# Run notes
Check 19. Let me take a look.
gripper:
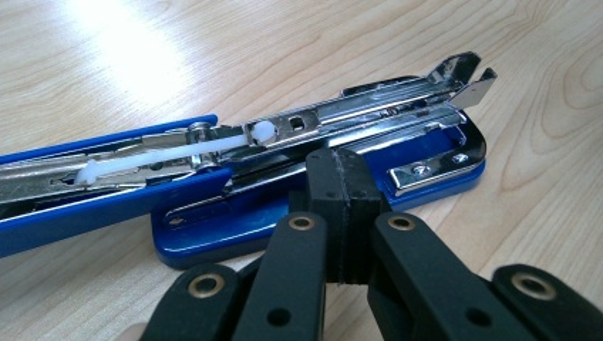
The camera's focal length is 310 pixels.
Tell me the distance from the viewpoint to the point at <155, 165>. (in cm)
Maybe 9.2 cm.
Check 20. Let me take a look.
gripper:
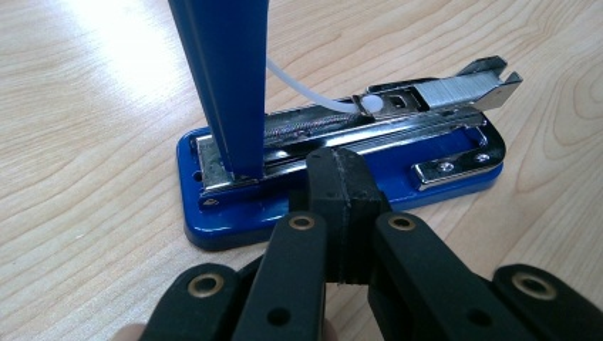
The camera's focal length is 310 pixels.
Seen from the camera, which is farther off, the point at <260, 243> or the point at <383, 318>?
That would be the point at <260, 243>.
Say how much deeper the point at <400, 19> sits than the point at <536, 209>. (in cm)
Approximately 7.9 cm.
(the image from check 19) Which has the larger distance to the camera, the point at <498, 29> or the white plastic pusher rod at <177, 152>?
The more distant is the point at <498, 29>.
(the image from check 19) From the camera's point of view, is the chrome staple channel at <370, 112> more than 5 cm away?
yes
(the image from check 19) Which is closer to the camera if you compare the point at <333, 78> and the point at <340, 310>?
The point at <340, 310> is the nearer one.
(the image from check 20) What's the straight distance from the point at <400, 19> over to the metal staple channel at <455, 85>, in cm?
Straight line: 11.6 cm.
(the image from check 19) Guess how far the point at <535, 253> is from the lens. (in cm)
Roughly 11.4 cm.
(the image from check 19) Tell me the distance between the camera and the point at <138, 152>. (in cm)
I'd say 9.4 cm.
